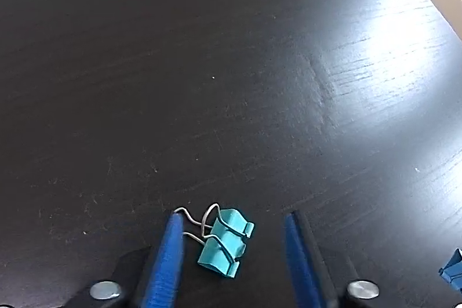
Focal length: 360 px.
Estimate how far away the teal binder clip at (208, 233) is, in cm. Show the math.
Real size ~ 2.4 cm
Opposite edges: (197, 263), (219, 207)
Apparent size = sqrt((219 - 197)**2 + (263 - 207)**2) = 60 px
Depth = focal length * real size / apparent size = 360 * 2.4 / 60 = 14.4 cm
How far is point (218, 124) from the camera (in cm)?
16.8
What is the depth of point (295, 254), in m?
0.101
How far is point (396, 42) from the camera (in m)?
0.238
